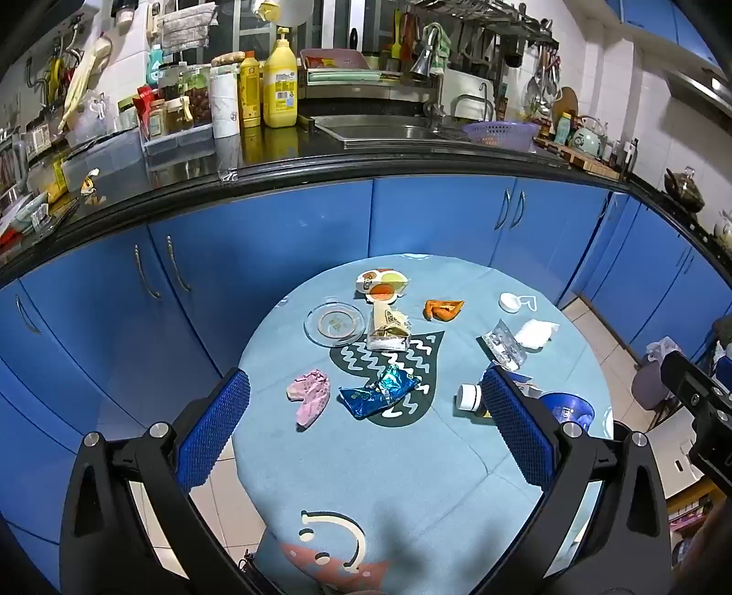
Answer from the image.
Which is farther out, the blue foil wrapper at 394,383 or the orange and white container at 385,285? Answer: the orange and white container
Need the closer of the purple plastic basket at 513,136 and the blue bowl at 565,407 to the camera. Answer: the blue bowl
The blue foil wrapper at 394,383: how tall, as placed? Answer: 1.7 centimetres
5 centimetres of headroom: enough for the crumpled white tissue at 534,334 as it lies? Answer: yes
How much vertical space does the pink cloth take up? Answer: 2.8 centimetres
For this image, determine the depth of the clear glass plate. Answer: 39.9 centimetres
